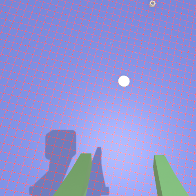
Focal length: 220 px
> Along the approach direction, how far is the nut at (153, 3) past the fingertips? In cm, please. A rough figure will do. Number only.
35
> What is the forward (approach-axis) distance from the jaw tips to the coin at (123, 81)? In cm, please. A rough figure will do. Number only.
25
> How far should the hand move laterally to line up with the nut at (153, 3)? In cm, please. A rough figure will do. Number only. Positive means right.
+5
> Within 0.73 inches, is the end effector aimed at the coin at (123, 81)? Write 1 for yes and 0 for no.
0
